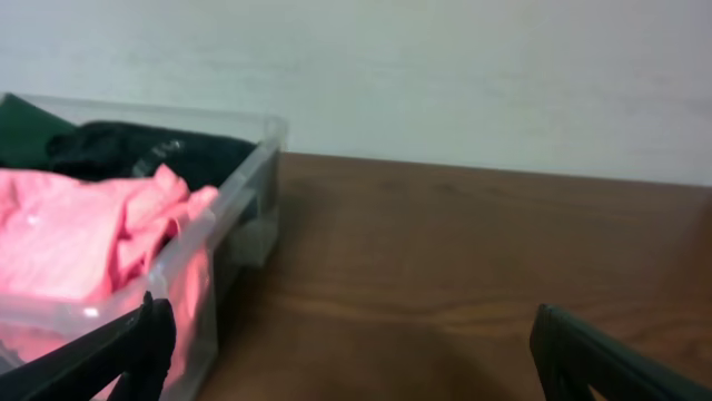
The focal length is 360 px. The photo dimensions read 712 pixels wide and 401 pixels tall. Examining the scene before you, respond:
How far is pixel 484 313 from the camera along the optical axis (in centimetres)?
33.9

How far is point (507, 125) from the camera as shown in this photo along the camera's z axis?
578 millimetres

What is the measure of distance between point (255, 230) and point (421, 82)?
35.7cm

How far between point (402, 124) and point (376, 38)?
138mm

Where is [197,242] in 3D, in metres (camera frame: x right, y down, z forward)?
(-0.089, 0.025, 0.206)

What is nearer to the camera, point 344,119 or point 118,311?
point 118,311

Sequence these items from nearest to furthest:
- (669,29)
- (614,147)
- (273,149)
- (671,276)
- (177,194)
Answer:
(177,194), (273,149), (671,276), (669,29), (614,147)

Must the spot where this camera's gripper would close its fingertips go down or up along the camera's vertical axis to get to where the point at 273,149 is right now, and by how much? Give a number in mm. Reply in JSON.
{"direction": "up", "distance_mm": 79}

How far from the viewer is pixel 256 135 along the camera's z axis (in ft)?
1.238

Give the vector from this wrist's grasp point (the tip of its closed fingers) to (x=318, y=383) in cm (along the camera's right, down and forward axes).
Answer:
(-2.6, 10.5, 17.8)

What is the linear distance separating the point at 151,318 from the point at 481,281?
349mm

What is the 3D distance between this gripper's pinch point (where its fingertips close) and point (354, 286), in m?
0.273

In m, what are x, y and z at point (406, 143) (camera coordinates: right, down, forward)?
(0.091, -0.094, 0.608)

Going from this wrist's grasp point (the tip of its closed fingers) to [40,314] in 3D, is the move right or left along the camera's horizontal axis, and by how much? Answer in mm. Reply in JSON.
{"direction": "left", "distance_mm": 140}

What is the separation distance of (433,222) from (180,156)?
0.999 feet

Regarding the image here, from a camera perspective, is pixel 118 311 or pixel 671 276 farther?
pixel 671 276

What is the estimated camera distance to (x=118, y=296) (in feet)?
0.545

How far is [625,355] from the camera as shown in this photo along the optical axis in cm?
6.7

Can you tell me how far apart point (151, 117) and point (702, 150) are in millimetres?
797

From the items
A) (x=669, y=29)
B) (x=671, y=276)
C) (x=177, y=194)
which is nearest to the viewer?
(x=177, y=194)

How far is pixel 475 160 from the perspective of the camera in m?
0.612

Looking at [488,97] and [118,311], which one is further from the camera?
[488,97]

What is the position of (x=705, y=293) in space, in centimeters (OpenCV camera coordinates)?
(36.8, 9.9, 37.4)

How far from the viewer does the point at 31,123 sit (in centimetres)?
37.6

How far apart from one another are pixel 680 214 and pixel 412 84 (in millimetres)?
427

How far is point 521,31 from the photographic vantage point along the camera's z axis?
20.19 inches

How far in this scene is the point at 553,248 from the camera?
42.9cm
